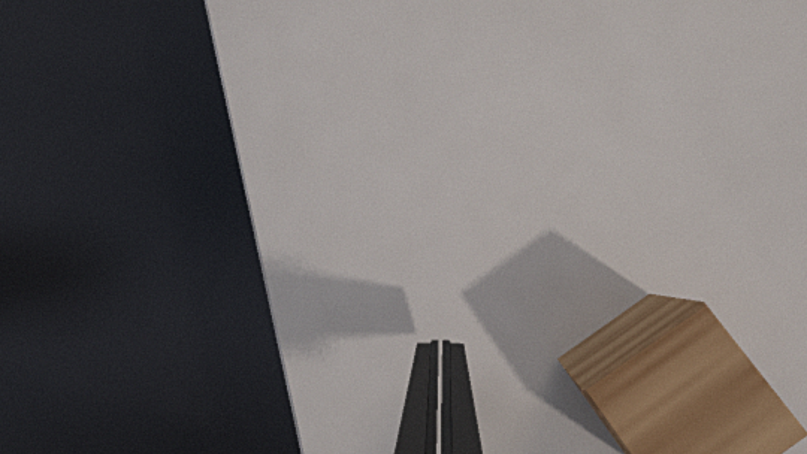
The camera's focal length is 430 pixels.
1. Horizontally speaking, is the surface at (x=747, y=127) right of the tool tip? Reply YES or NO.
YES
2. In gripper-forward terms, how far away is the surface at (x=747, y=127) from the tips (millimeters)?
43 millimeters along the approach axis.
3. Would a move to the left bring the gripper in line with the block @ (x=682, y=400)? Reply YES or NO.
NO
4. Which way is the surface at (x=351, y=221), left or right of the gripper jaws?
For the surface at (x=351, y=221), it's left.
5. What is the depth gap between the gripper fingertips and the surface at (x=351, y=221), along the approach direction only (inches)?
1.5 inches along the approach axis.
